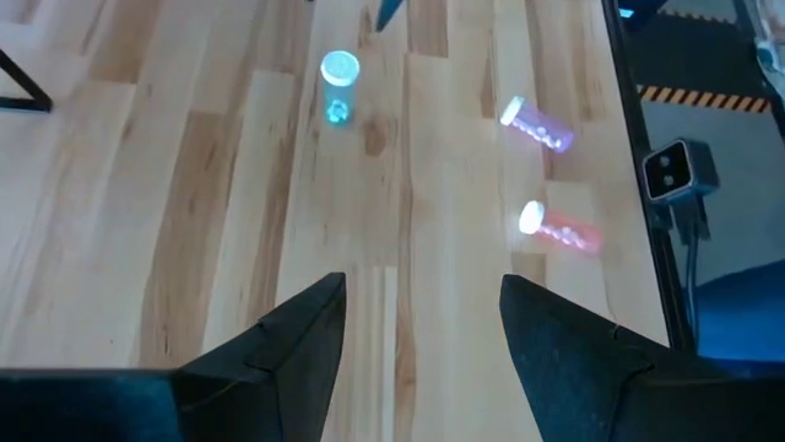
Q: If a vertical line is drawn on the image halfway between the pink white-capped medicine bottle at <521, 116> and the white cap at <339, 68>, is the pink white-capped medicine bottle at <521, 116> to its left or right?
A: right
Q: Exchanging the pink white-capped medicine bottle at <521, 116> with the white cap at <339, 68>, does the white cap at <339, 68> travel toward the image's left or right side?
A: right
